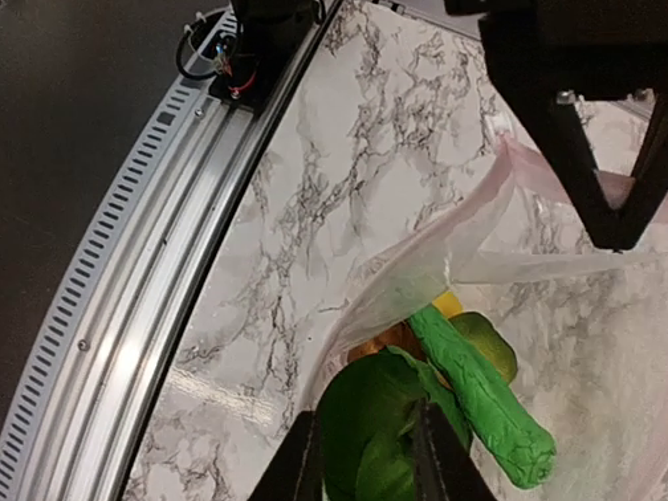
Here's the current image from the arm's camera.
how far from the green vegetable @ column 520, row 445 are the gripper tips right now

12.4 cm

